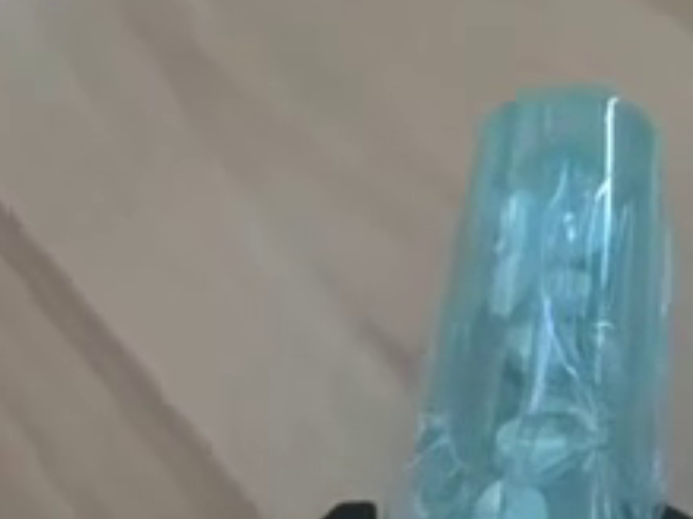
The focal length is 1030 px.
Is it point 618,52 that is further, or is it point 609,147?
point 618,52

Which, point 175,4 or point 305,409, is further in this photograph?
point 175,4

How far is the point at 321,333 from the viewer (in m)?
0.131

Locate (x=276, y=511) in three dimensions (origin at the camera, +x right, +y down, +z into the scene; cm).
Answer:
(-0.8, 3.0, 12.0)

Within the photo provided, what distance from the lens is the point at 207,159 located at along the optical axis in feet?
0.480

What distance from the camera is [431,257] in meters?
0.136

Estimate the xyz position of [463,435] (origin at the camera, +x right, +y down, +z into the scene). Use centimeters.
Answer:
(1.1, 1.6, 9.5)

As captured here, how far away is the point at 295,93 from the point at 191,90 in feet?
0.049

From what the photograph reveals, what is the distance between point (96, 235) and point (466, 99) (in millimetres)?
55

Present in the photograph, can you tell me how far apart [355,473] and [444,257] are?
3.2cm

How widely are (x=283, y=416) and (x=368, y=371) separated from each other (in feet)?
0.039

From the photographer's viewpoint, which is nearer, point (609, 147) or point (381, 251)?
point (609, 147)

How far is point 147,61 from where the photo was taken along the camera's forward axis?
15.6cm

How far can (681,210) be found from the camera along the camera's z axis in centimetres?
13.9

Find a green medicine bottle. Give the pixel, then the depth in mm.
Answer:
(549, 337), 101 mm

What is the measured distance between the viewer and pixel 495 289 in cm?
10.6

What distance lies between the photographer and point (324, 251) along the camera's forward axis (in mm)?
138

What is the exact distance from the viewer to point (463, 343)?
0.341ft
